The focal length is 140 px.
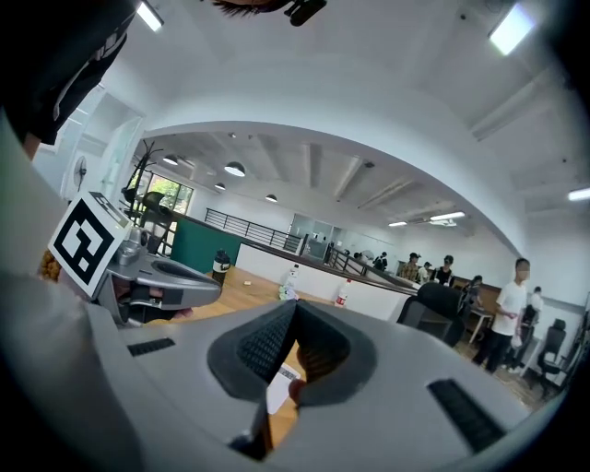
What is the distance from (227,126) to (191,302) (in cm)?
190.4

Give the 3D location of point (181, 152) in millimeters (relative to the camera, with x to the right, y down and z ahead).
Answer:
(-4149, -2896, 3733)

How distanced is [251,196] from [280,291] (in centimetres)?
625.1

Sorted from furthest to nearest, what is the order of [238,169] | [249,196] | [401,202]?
[249,196], [401,202], [238,169]

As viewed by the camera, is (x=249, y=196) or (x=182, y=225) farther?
(x=249, y=196)

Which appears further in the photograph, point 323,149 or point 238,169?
point 323,149

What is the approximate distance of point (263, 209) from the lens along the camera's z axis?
21.240 ft

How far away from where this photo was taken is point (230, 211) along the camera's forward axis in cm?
657.3

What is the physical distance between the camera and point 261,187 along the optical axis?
20.488 ft

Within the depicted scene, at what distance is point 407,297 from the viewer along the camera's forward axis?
907 millimetres

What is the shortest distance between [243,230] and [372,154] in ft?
20.921

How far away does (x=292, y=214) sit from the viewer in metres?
6.338

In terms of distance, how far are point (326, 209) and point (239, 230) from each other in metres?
4.294

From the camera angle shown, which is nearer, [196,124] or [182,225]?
[182,225]

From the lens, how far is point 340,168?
396.8 centimetres

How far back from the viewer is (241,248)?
3.530 feet

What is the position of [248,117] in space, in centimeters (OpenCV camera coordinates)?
(-50.7, -122.2, 117.9)

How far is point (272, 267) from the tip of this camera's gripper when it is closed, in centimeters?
97.5

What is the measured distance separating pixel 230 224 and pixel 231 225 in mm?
65

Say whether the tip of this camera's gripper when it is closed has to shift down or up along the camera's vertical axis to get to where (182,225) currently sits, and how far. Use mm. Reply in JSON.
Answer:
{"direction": "up", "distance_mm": 123}

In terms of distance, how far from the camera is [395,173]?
3.002m

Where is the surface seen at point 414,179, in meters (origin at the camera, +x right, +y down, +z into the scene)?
(1.253, -0.570, 1.160)

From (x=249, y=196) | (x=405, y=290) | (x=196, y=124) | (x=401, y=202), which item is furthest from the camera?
(x=249, y=196)

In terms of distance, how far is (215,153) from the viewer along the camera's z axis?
4.238 meters

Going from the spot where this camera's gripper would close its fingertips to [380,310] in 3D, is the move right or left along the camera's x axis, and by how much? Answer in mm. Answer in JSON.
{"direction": "right", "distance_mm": 687}

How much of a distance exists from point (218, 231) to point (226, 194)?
21.417ft

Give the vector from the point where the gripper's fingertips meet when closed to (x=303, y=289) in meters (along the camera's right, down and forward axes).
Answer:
(0.063, 0.383, 0.908)
